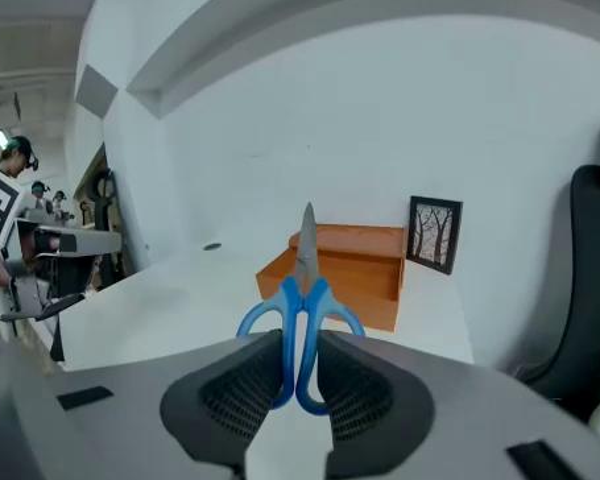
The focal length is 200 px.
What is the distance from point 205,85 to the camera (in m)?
0.550

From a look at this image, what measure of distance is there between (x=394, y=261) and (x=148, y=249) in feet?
3.196

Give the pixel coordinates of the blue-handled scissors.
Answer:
(302, 306)

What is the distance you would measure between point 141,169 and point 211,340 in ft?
2.780

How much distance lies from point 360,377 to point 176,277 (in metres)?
0.545

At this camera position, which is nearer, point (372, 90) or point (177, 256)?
point (372, 90)

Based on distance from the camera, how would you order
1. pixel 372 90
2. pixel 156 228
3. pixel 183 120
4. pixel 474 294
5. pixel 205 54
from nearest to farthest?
pixel 372 90 → pixel 474 294 → pixel 205 54 → pixel 183 120 → pixel 156 228

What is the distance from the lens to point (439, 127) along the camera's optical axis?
1.106ft

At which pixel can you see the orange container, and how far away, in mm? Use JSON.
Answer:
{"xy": [339, 264], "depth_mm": 419}

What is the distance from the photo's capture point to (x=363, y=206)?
1.596 ft

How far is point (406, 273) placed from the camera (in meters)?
0.400

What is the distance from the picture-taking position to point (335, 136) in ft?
1.475

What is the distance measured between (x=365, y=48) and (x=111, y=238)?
592 millimetres

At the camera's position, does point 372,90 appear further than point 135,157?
No

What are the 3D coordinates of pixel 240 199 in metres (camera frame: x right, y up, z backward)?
(-0.207, 0.139, -0.667)

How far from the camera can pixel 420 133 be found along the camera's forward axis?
1.189 feet

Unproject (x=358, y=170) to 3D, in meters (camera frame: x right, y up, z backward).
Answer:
(0.142, 0.168, -0.459)

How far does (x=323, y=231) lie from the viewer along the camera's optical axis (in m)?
0.500

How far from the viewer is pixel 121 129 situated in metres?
0.600
